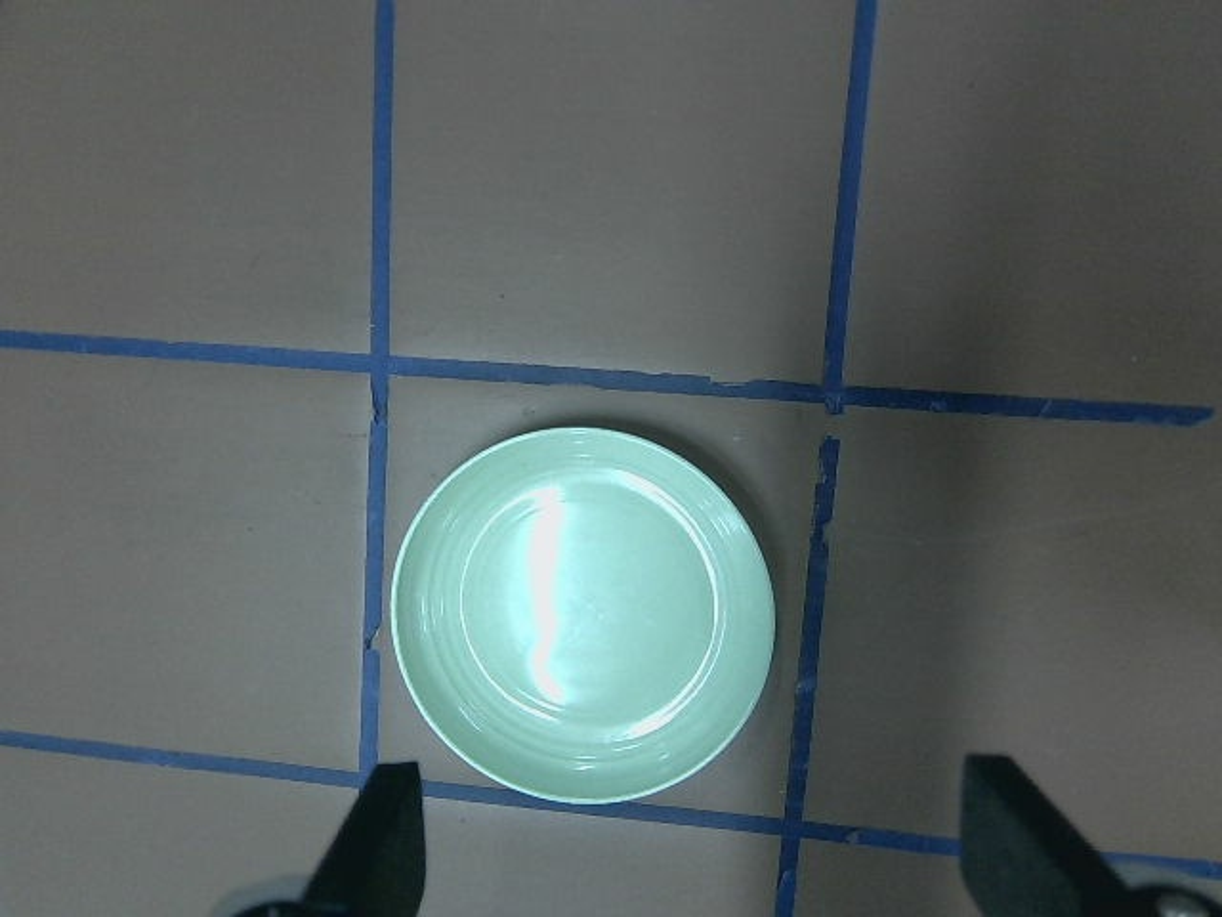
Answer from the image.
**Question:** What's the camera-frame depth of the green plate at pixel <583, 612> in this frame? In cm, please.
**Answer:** 48.5 cm

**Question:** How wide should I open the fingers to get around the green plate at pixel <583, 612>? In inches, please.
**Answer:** 8.2 in

